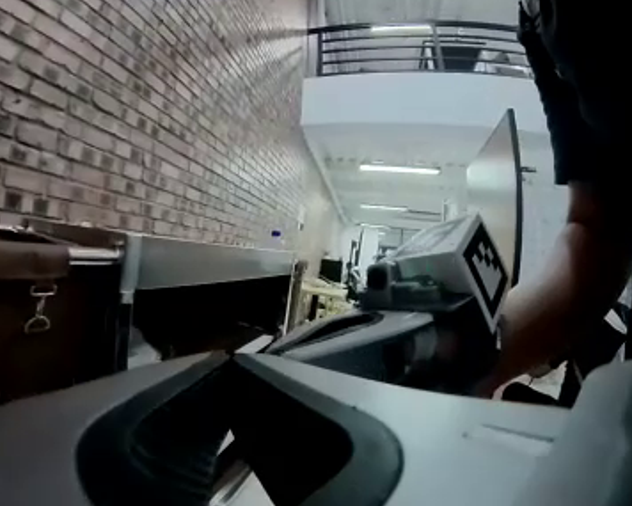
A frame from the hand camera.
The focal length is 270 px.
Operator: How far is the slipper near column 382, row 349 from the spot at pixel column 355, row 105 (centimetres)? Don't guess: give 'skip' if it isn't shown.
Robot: skip
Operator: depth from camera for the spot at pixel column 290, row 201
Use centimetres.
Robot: Roughly 280 cm.
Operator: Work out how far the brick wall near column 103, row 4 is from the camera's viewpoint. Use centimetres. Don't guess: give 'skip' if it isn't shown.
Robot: Roughly 44 cm.
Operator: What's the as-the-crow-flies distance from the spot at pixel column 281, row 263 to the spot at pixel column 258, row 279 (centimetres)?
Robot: Roughly 19 cm.
